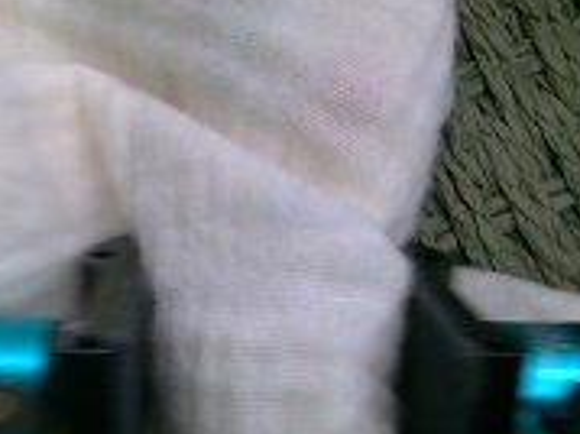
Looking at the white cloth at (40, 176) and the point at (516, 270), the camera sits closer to the white cloth at (40, 176).
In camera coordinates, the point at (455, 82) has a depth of 5.0 inches.
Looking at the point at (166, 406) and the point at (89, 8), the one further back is the point at (89, 8).
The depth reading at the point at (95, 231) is 4.4 inches.
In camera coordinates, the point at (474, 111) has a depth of 5.1 inches.
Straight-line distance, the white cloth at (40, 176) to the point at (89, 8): 1.3 inches.
